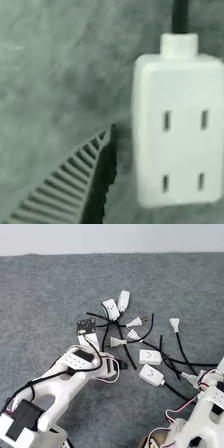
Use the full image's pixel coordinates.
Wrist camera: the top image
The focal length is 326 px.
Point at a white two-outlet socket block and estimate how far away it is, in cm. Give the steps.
Position in the image: (180, 127)
Edge pixels: (181, 34), (181, 203)
Apparent span = 203 - 34 = 169 px
Actual span ≈ 5.6 cm
Depth = focal length × actual span / apparent span = 326 × 5.6 / 169 = 10.8 cm
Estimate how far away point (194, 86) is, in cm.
10.2
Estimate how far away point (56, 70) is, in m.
0.112
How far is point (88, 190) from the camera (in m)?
0.090
